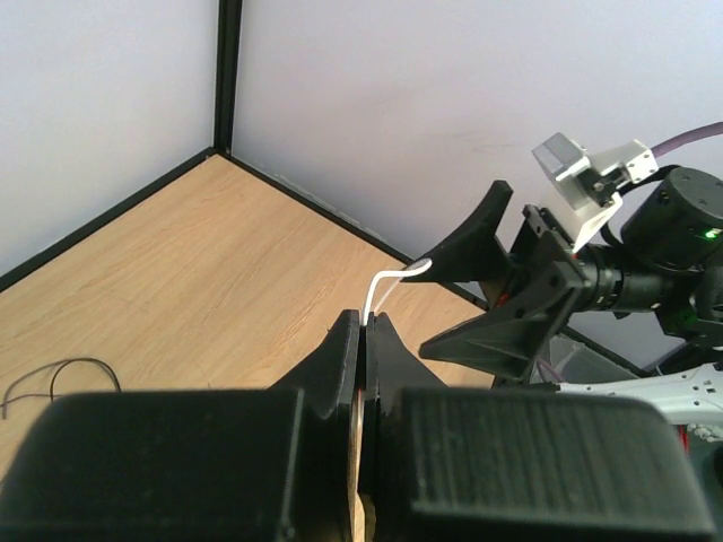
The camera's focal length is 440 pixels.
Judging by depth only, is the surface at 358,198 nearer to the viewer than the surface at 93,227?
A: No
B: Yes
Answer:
A
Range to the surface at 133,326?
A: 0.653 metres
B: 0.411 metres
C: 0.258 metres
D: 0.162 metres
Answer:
A
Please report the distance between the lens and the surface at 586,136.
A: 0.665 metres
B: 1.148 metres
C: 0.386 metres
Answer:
A
